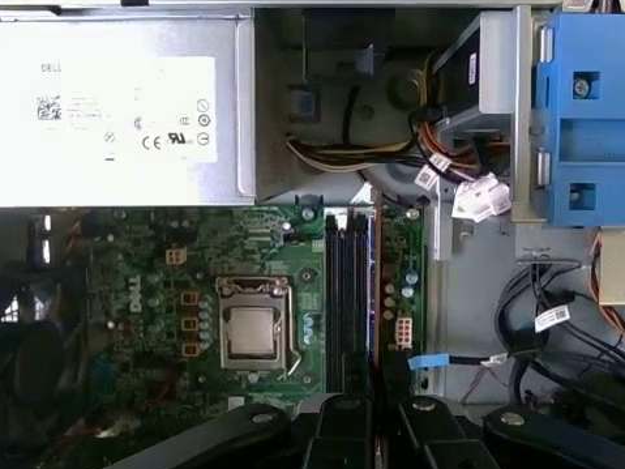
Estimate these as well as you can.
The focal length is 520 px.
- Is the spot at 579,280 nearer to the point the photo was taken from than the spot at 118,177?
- No
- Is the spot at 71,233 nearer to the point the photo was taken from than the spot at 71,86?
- No
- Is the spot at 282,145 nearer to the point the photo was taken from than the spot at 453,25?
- No
